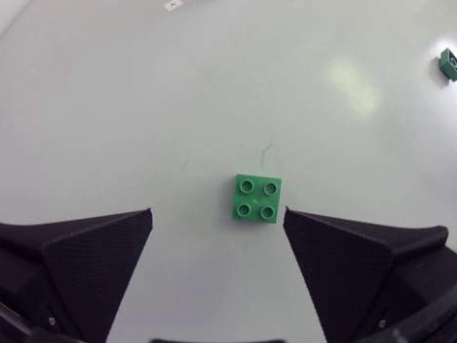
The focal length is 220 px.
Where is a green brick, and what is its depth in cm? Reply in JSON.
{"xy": [258, 189], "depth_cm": 14.4}
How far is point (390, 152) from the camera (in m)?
0.154
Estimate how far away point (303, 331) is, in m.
0.143
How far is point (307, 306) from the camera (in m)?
0.147
